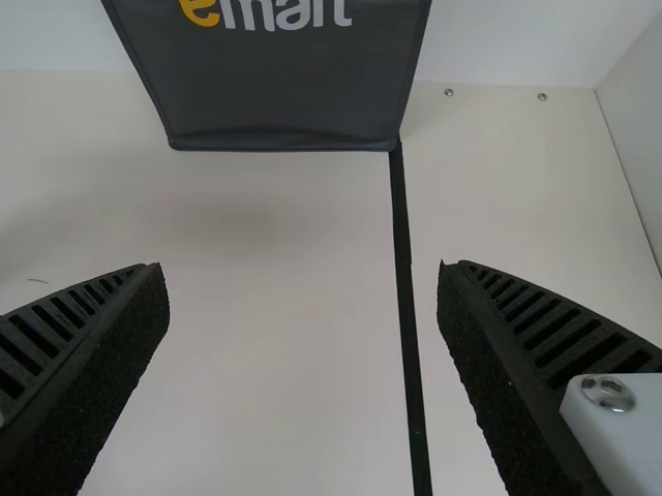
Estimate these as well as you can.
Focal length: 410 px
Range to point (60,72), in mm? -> 575 mm
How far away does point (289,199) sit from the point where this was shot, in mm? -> 501 mm
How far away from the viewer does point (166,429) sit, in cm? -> 38.5 cm
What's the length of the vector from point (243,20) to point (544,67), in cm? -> 44.7 cm
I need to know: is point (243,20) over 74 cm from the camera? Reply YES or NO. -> NO
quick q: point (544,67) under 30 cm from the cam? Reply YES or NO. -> NO
